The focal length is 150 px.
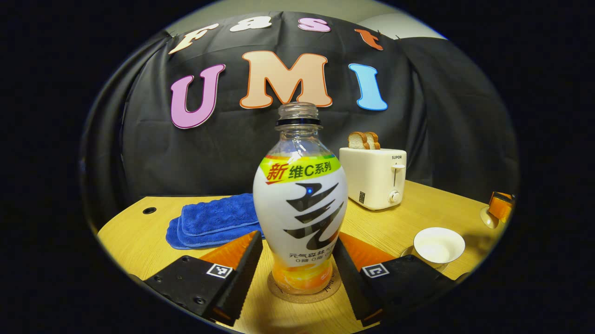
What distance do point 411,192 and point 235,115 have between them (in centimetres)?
84.4

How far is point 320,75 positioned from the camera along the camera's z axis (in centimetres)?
58.5

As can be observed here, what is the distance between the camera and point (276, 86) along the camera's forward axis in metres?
0.571

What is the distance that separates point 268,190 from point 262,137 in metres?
0.608

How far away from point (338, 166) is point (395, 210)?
0.392 metres

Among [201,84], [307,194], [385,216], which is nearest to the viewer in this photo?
[307,194]

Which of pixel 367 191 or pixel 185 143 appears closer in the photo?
pixel 367 191

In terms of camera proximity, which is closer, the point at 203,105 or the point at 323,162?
the point at 323,162

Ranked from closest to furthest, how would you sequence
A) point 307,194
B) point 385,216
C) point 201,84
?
point 307,194 → point 385,216 → point 201,84

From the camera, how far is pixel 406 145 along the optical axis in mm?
676

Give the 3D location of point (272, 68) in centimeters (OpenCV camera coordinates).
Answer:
(-11.9, -54.0, 53.7)

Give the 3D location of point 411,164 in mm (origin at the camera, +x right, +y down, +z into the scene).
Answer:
(676, -38, 701)

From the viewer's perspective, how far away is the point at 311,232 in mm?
85

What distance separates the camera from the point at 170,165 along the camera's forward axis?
577 mm

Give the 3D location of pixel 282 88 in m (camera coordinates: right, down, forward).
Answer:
(-0.071, -0.422, 0.579)

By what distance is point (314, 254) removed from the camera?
0.096 meters

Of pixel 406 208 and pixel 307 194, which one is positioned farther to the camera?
pixel 406 208

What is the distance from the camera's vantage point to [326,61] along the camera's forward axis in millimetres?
560

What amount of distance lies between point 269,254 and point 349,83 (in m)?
0.846

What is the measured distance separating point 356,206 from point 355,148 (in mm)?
216

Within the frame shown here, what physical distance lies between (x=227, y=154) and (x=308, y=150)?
65.2cm

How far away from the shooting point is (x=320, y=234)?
0.288 feet

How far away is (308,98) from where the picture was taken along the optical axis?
0.618 metres
